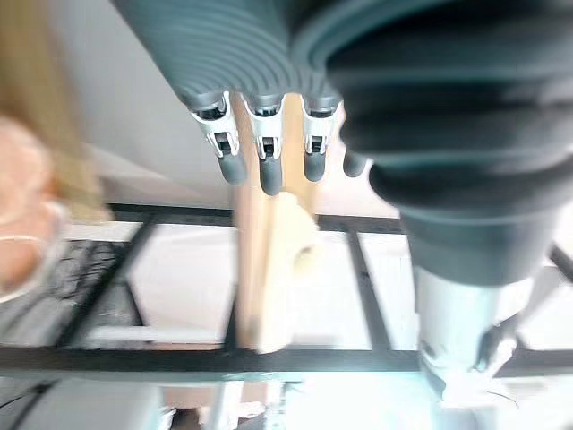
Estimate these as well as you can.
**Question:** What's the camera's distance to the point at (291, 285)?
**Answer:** Maybe 235 millimeters.

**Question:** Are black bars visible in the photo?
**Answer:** Yes, they are.

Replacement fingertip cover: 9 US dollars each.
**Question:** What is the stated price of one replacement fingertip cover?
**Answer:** 9 US dollars

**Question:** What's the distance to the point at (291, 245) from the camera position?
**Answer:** Roughly 221 millimeters from the viewpoint.

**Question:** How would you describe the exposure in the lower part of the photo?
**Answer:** The lower part of the photo is very bright and appears overexposed.

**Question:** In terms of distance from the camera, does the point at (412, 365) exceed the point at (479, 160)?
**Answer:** yep

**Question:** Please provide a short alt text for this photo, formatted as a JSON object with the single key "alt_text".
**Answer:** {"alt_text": "Wrist-camera view of dark grey robotic parts with metallic finger joints above a black frame and a pale wooden-coloured piece"}

